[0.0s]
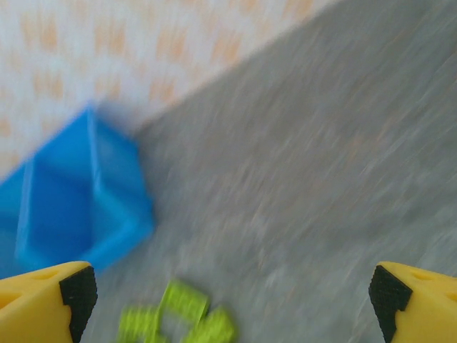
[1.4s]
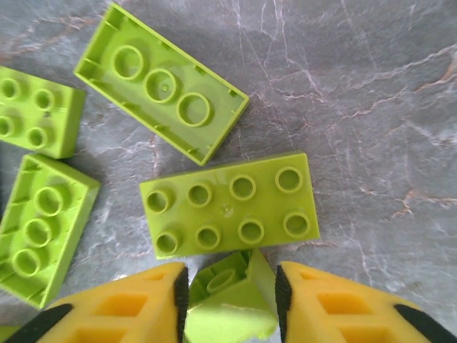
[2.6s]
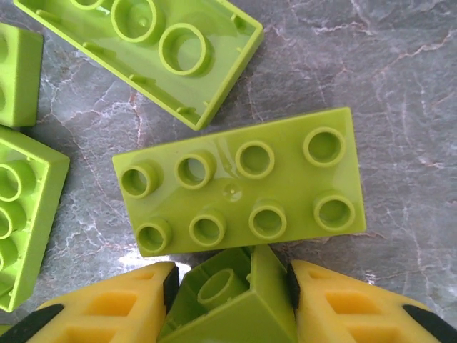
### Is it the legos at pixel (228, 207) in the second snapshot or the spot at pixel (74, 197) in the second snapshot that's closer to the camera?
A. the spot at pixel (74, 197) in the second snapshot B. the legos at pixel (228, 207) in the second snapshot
B.

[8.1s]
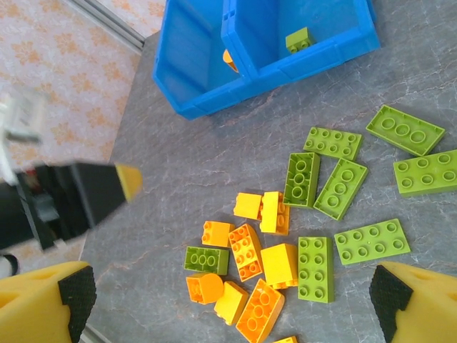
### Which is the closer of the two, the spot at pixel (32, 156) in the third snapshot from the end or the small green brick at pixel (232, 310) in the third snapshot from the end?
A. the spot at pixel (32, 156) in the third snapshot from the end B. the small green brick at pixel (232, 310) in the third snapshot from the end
B.

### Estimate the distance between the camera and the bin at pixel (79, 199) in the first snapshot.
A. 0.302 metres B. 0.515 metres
B.

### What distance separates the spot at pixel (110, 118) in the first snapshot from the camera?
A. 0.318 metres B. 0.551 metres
B.

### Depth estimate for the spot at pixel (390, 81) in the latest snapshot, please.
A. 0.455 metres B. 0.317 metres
B.

